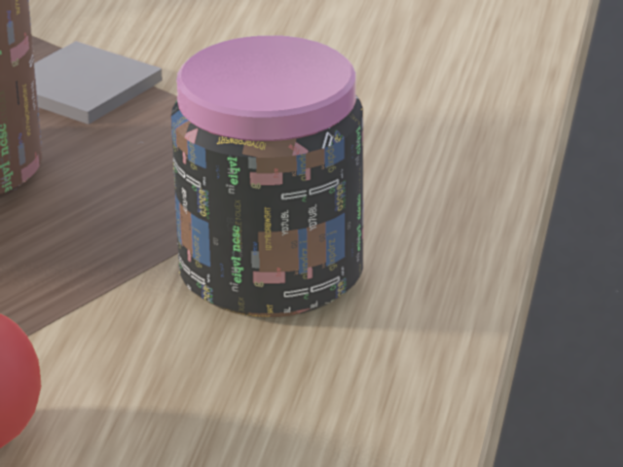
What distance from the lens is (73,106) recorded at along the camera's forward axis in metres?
1.177

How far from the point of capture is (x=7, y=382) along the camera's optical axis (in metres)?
0.893

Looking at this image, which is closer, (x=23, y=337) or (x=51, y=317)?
(x=23, y=337)

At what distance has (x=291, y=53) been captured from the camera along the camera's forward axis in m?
1.005

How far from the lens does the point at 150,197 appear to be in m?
1.108

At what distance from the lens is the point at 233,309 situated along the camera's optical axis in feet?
3.300

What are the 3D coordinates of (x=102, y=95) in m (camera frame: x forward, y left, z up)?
(1.188, 0.112, 0.074)

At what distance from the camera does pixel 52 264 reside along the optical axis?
3.455ft

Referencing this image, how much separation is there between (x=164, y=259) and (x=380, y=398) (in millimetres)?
154

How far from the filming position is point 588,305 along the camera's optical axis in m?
2.258

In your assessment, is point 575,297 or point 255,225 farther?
point 575,297

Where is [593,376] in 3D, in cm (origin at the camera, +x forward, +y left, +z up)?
(214.9, -27.3, -13.8)

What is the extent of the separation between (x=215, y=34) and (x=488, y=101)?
0.571 feet

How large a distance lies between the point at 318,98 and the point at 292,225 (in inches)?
2.29

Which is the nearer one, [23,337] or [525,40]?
[23,337]

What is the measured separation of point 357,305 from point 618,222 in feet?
4.653

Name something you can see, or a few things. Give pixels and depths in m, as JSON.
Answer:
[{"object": "tile", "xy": [91, 81], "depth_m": 1.203}]

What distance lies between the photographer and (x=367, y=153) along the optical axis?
45.07 inches
